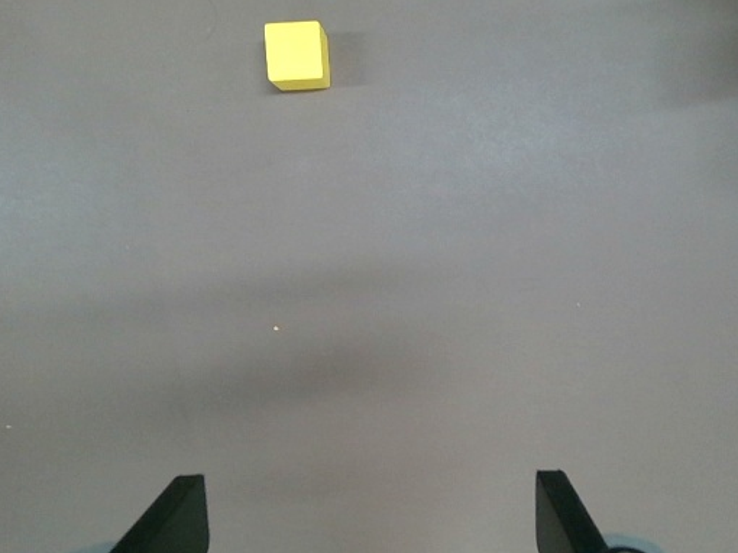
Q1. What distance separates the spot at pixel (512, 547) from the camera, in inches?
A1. 23.4 in.

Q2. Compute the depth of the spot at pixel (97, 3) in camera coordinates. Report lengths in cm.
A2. 55.1 cm.

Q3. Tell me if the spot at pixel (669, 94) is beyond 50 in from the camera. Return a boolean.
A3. False

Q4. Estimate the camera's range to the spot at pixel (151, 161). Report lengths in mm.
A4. 568 mm.

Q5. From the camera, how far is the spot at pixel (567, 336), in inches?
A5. 21.9 in.

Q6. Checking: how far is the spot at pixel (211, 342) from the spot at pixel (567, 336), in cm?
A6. 36.5 cm.

